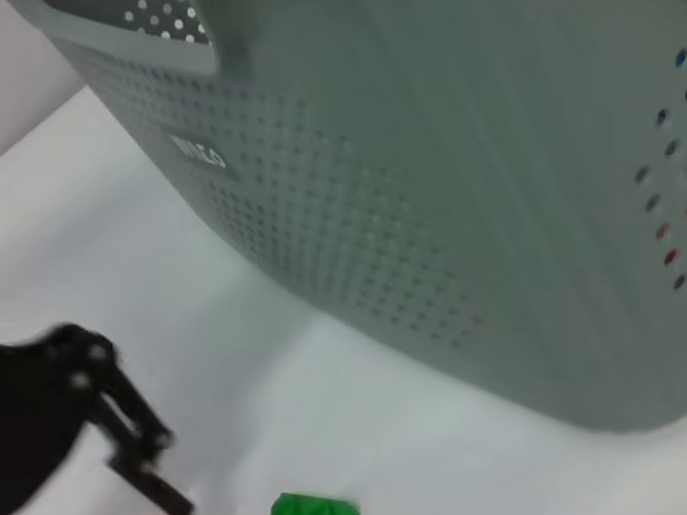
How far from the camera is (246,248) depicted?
1.464ft

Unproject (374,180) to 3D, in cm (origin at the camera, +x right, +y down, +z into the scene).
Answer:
(0.8, -2.1, 25.6)

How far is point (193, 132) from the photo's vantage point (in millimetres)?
344

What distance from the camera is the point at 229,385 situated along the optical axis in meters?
0.425

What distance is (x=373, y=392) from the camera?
1.240 feet

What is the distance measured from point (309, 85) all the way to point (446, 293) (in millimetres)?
80

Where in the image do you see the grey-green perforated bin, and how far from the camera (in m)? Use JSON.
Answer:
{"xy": [520, 121], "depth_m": 0.212}

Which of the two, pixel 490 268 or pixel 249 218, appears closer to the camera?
pixel 490 268

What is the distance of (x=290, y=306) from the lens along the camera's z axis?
44.3 centimetres

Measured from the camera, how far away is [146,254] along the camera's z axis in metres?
0.543

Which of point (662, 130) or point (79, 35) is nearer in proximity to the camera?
point (662, 130)

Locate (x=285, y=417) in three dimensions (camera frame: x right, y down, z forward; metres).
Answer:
(-0.024, 0.066, 0.393)

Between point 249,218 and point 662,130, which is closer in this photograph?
point 662,130

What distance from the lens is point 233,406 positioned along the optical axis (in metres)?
0.414

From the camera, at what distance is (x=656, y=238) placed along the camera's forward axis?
0.247 metres

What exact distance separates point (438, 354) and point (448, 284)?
65mm

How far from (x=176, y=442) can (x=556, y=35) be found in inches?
10.90

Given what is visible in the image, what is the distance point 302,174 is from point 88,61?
0.148 m
